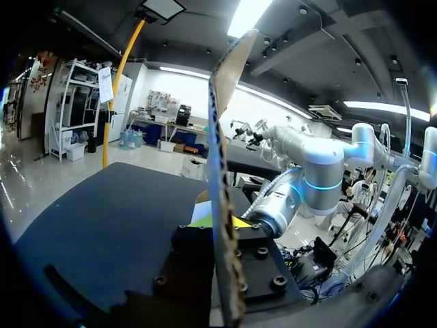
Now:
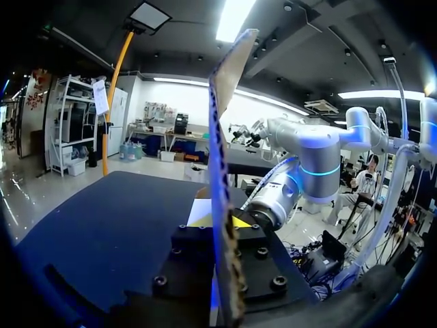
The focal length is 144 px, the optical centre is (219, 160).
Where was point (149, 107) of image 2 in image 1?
[152, 96]
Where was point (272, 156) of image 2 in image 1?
[272, 157]
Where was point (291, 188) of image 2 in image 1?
[294, 200]
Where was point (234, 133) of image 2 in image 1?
[236, 130]
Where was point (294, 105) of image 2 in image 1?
[298, 107]
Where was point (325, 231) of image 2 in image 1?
[317, 238]
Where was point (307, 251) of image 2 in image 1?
[298, 254]
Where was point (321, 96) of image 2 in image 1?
[326, 102]
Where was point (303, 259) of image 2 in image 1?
[294, 262]
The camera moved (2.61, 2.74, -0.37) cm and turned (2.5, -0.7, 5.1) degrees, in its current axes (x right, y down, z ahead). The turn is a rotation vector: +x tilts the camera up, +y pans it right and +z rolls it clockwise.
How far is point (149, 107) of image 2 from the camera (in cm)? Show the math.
Match in image 1: (152, 96)
Lens distortion: too large to triangulate
Depth: about 420.4 cm
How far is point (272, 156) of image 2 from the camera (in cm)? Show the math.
Match in image 1: (272, 157)
Lens distortion: small
Without the rotation = (272, 157) rotated by (-2.5, 0.7, -5.1) degrees = (274, 158)
Parallax in x = 274 - 272 = 2 px, too small to triangulate
Depth: about 203.6 cm
